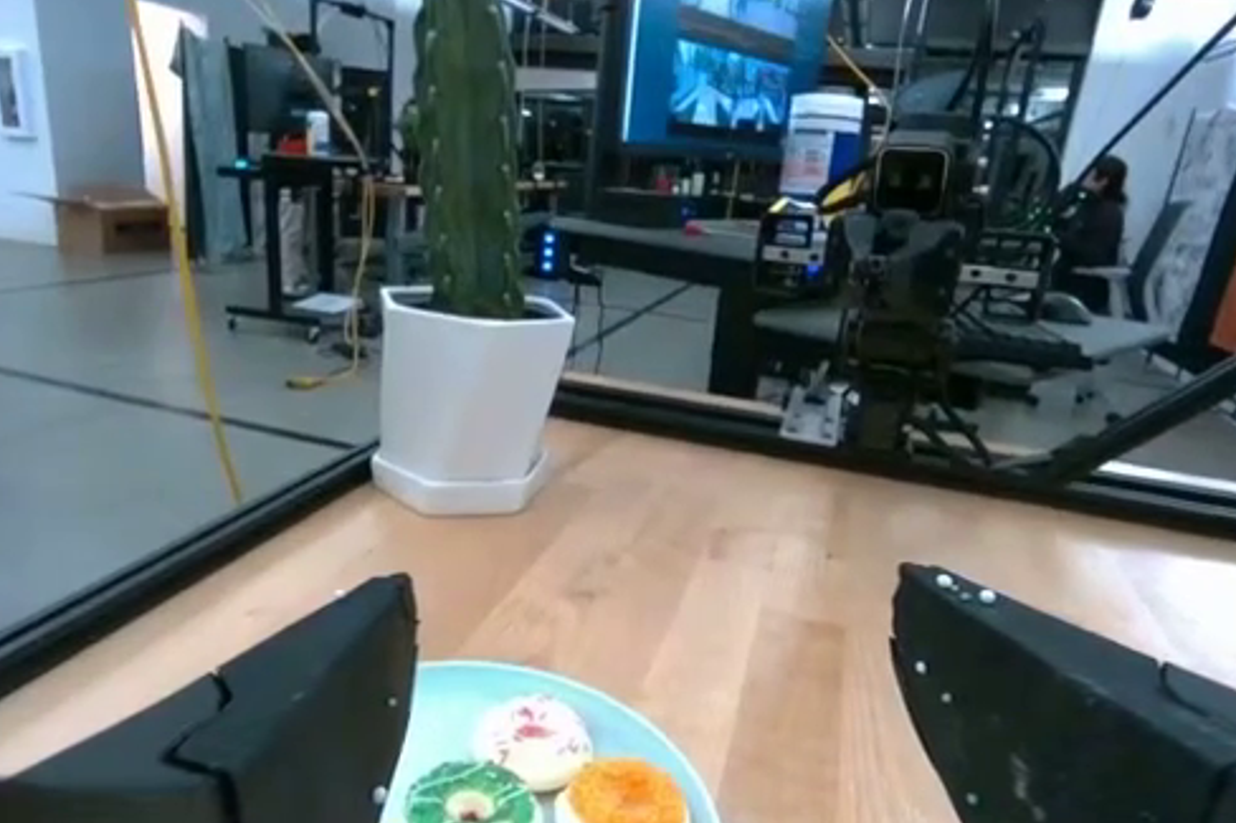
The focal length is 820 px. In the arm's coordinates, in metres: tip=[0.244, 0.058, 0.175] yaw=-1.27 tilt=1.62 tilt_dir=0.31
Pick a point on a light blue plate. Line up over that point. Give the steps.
Light blue plate: at (459, 690)
Going straight down, the gripper lands: below the image
Gap right in the image ≈ -0.047 m
Gap up in the image ≈ 0.217 m
Image right, in the arm's axes = (cos(yaw), sin(yaw)) = (cos(-1.27), sin(-1.27)) = (0.296, -0.955)
Image up, in the arm's axes = (-sin(yaw), cos(yaw)) = (0.955, 0.296)
Move = gap right × image right + gap up × image up = -0.047 × (0.296, -0.955) + 0.217 × (0.955, 0.296) = (0.193, 0.109) m
New position = tip + move = (0.244, 0.058) + (0.193, 0.109) = (0.437, 0.167) m
Length of the move = √(0.193² + 0.109²) = 0.222 m
Lined up to begin with (within 0.02 m)? 0.222 ≥ 0.02, so no
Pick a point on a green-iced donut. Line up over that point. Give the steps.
Green-iced donut: at (472, 804)
Going straight down, the gripper lands: below the image
Gap right in the image ≈ -0.033 m
Gap up in the image ≈ 0.146 m
Image right, in the arm's axes = (cos(yaw), sin(yaw)) = (cos(-1.27), sin(-1.27)) = (0.296, -0.955)
Image up, in the arm's axes = (-sin(yaw), cos(yaw)) = (0.955, 0.296)
Move = gap right × image right + gap up × image up = -0.033 × (0.296, -0.955) + 0.146 × (0.955, 0.296) = (0.130, 0.075) m
New position = tip + move = (0.244, 0.058) + (0.130, 0.075) = (0.374, 0.133) m
Length of the move = √(0.130² + 0.075²) = 0.150 m
Lined up to begin with (within 0.02 m)? 0.150 ≥ 0.02, so no
